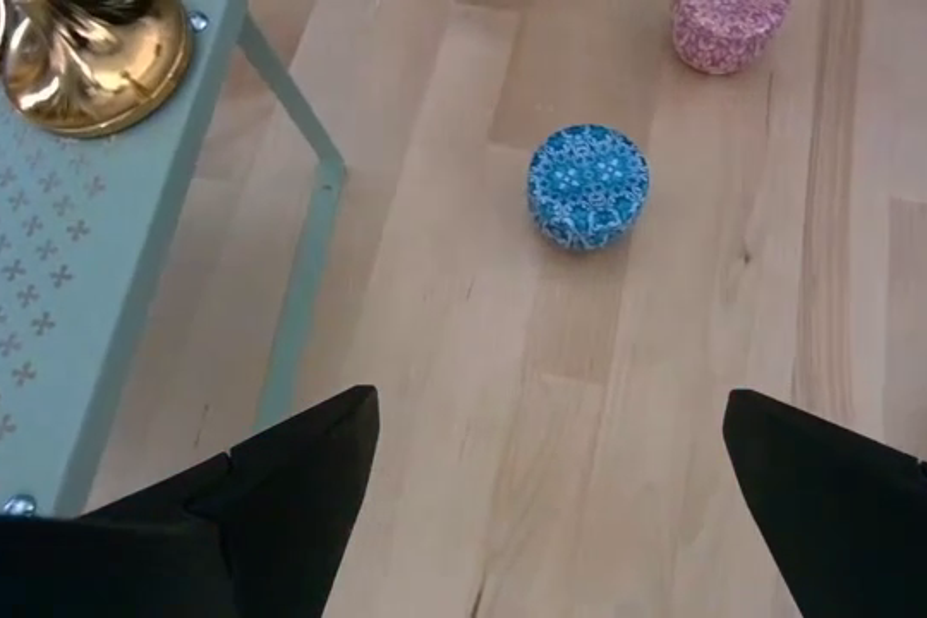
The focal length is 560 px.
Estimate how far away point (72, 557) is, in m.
0.041
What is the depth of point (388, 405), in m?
0.298
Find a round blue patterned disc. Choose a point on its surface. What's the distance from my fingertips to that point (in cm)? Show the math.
Where the fingertips would meet: pixel (549, 411), depth ≈ 11.0 cm
Round blue patterned disc: pixel (589, 169), depth ≈ 28.9 cm
Ahead = object depth - fingertip depth = 28.9 - 11.0 = 17.9 cm
Right of the fingertips ≈ 3.7 cm
Down from the fingertips ≈ -9.4 cm
Distance = sqrt(ahead^2 + right^2 + down^2) = sqrt(17.9^2 + 3.7^2 + (-9.4)^2) = 20.6 cm
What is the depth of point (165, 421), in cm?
30.1
